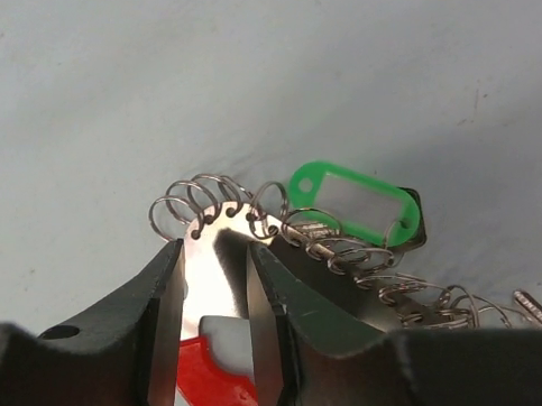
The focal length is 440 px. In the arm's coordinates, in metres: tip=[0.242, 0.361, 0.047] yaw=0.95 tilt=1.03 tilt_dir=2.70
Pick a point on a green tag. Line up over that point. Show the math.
Green tag: pixel (371, 209)
Spot straight below the gripper: (237, 251)
Error right in the picture ≈ 0.053 m
Error up in the picture ≈ 0.015 m
Picture right, in the arm's axes = (cos(yaw), sin(yaw)) = (cos(0.95), sin(0.95)) = (0.582, 0.813)
Picture up, in the arm's axes = (-sin(yaw), cos(yaw)) = (-0.813, 0.582)
Move = error right × picture right + error up × picture up = 0.053 × (0.582, 0.813) + 0.015 × (-0.813, 0.582) = (0.019, 0.052) m
Goal = tip + move = (0.242, 0.361) + (0.019, 0.052) = (0.261, 0.413) m
Distance to move = √(0.019² + 0.052²) = 0.055 m
Lined up already (within 0.02 m)? 0.055 ≥ 0.02, so no
